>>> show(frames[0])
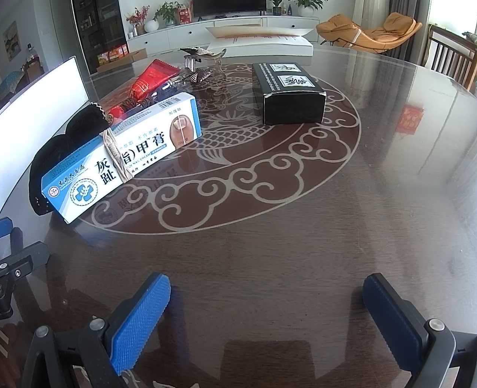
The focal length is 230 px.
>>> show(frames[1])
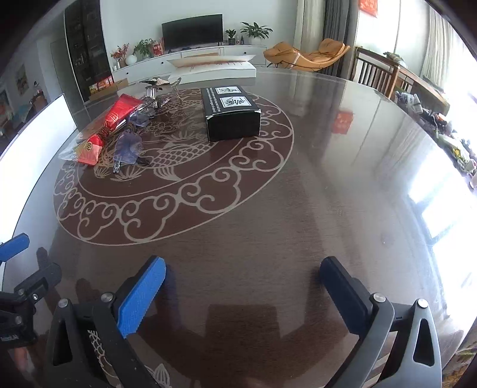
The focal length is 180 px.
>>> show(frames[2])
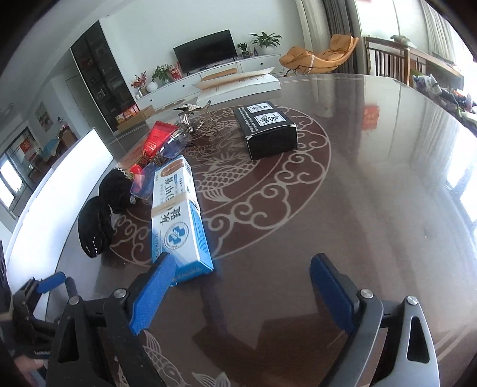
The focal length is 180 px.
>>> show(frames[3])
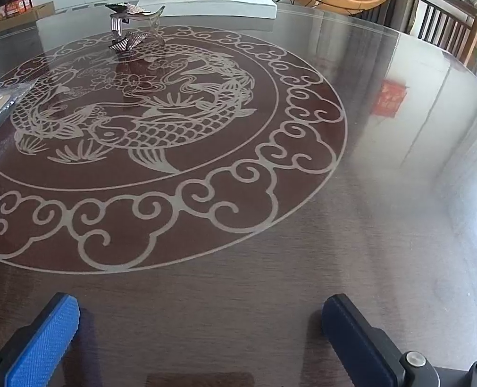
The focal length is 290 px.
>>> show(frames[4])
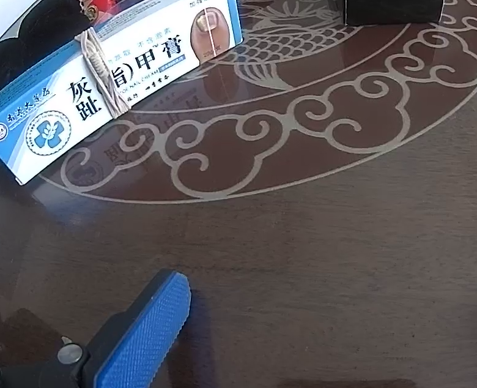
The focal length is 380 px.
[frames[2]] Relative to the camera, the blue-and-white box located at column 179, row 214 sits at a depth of 144 millimeters.
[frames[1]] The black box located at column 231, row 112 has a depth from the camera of 167 millimeters.
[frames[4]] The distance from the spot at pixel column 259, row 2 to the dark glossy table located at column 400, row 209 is 168 millimeters.
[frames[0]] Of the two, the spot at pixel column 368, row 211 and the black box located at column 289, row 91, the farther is the black box located at column 289, row 91.
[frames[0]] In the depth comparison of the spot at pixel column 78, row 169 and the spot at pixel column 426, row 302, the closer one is the spot at pixel column 426, row 302.
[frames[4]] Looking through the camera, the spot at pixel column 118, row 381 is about 75 millimeters away.
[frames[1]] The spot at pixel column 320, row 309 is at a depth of 94 millimeters.
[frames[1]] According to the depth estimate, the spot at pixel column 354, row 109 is 273 millimeters from the camera.
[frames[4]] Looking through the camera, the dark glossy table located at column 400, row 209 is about 122 millimeters away.
